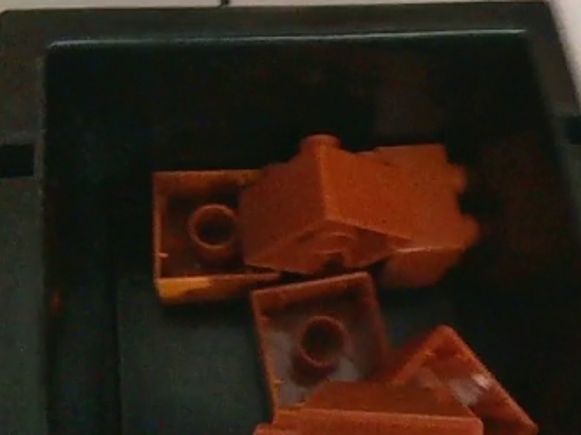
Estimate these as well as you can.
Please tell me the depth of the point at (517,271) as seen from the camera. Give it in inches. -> 6.4 inches
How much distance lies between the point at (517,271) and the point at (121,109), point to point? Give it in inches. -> 3.9 inches
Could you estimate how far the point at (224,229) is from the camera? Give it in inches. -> 7.3 inches
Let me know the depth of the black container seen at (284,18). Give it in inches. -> 5.8 inches
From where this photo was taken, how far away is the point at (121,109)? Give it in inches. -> 6.0 inches
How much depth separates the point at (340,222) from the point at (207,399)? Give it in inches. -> 1.1 inches
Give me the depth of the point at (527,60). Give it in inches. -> 5.9 inches
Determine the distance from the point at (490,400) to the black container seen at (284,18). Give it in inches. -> 3.7 inches
